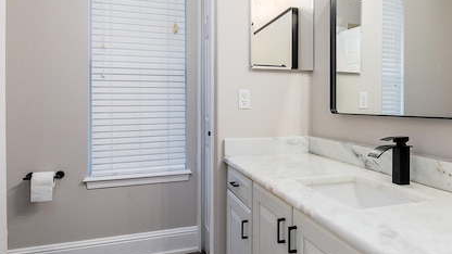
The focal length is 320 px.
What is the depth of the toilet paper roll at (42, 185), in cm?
212.9
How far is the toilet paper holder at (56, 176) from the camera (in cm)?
223.6
